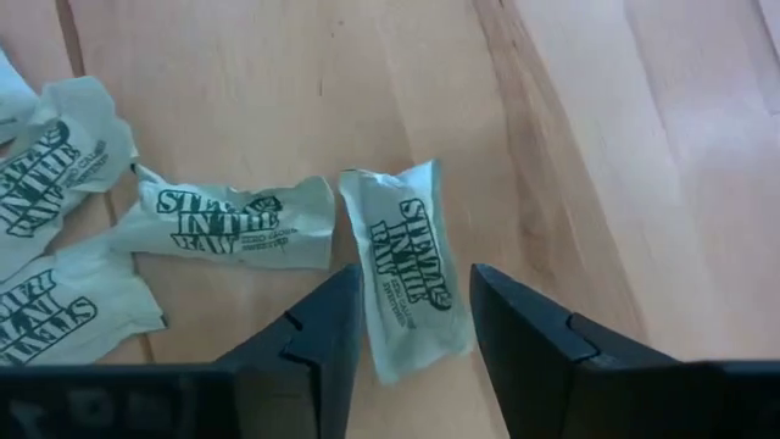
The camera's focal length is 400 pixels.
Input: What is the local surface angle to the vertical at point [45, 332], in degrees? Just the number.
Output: 82
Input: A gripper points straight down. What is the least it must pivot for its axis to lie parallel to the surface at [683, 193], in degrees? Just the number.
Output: 90
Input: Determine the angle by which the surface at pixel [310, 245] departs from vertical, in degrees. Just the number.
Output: 60
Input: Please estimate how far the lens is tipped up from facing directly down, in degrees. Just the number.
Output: 10
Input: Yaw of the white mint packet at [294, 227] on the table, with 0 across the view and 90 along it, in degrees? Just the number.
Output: 3
